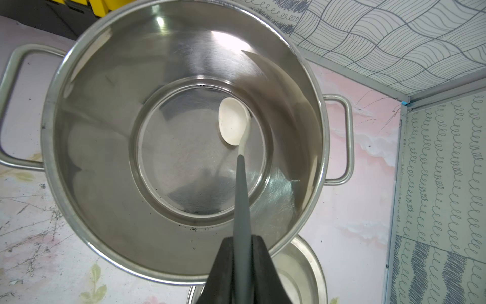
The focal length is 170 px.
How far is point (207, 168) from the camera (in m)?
0.322
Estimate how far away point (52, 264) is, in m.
0.260
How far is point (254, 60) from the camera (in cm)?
24.6
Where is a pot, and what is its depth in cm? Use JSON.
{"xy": [139, 165], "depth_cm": 29.2}
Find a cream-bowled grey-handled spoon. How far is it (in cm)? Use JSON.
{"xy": [235, 119], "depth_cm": 29.1}
